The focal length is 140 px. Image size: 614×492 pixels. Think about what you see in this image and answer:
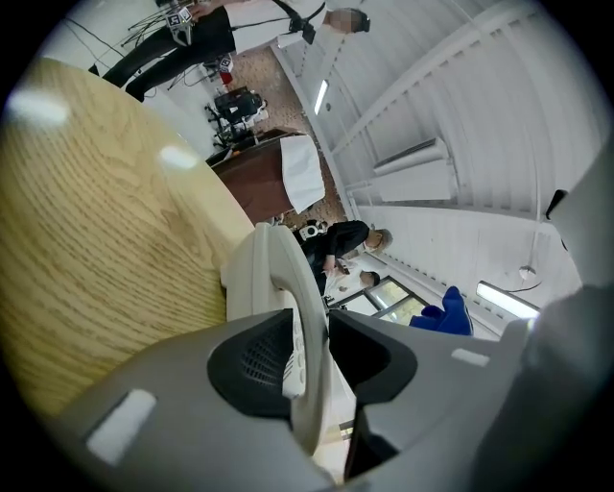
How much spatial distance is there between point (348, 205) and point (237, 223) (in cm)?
457.2

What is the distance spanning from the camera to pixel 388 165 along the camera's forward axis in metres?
2.07

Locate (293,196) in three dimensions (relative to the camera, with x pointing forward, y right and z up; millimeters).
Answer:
(854, -94, 274)

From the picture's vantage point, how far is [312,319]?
0.10 meters

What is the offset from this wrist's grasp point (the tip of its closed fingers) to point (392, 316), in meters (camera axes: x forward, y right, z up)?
(2.528, 1.787, -1.547)

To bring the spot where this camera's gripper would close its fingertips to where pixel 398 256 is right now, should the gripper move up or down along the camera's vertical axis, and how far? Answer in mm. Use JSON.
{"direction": "down", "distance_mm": 322}

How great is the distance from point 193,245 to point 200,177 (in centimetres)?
12.1

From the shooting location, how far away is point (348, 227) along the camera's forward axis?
1.33 meters

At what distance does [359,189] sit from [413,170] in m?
1.80

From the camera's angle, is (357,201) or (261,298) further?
(357,201)

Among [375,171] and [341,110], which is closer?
[375,171]

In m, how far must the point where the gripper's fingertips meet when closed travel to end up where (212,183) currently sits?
0.25

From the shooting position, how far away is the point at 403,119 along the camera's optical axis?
1.61 metres

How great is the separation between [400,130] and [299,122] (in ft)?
10.68

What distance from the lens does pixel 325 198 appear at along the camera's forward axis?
171.06 inches

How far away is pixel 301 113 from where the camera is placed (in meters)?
3.69

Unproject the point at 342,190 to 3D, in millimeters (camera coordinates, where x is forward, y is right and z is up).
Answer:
(4383, 1086, 1613)

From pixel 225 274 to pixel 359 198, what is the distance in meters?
4.31

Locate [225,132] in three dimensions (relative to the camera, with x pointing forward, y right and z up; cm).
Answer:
(243.4, -178.2, 236.3)

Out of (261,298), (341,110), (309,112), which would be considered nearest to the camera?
(261,298)

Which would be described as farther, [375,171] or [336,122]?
[336,122]

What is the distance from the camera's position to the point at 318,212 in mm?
4384

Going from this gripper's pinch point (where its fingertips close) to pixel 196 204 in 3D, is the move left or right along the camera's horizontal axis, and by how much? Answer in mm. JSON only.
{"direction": "left", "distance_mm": 144}

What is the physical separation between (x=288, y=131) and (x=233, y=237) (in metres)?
1.15

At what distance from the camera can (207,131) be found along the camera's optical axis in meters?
1.99

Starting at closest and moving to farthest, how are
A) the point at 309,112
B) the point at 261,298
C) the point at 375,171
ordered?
the point at 261,298 → the point at 375,171 → the point at 309,112

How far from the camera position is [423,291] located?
245.0cm
